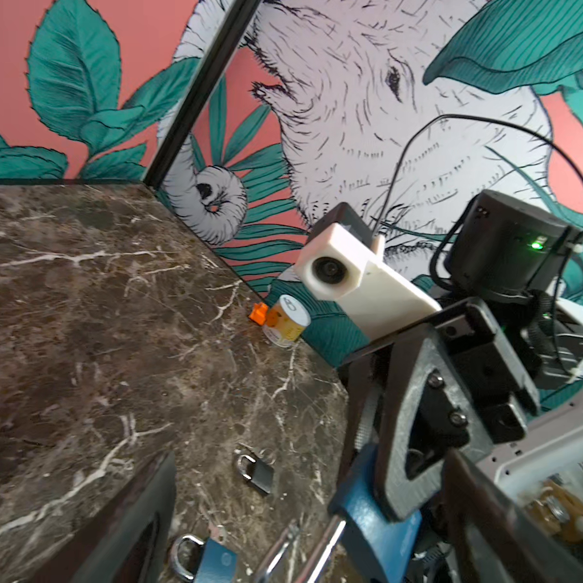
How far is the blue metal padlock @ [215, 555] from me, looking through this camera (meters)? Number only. 0.306
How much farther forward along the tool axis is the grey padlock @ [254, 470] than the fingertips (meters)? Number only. 0.199
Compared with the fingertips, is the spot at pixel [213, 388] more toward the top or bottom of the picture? top
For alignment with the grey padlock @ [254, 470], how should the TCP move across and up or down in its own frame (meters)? left 0.058, down 0.284
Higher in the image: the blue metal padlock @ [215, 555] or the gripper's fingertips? the gripper's fingertips
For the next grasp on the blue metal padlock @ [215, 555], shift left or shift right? left
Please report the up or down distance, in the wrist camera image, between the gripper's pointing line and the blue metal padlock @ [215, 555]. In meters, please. down 0.264
